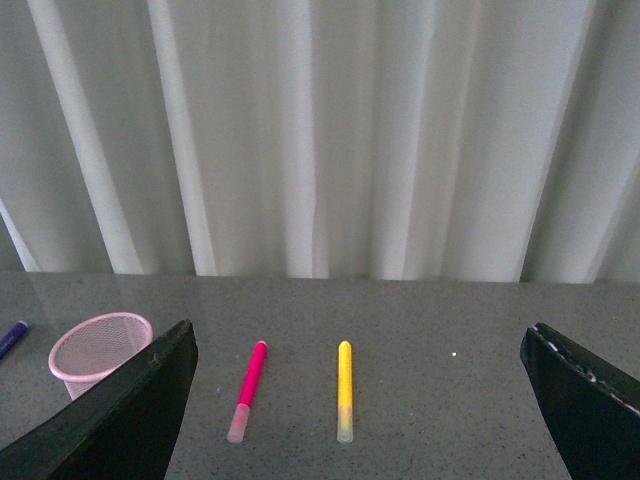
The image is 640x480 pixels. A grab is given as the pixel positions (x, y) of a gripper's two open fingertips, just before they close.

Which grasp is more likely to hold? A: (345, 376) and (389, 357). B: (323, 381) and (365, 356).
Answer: B

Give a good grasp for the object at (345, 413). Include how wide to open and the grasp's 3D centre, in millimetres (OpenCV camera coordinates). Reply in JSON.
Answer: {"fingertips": [[330, 380], [359, 381]], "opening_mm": 34, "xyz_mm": [28, 158, 460]}

